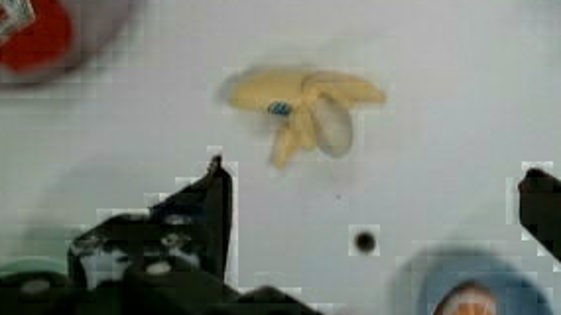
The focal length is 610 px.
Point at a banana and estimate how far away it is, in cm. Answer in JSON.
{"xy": [306, 105], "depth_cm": 49.4}
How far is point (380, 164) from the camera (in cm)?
50.5
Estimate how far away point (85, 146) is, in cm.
49.8
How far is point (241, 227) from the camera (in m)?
0.501
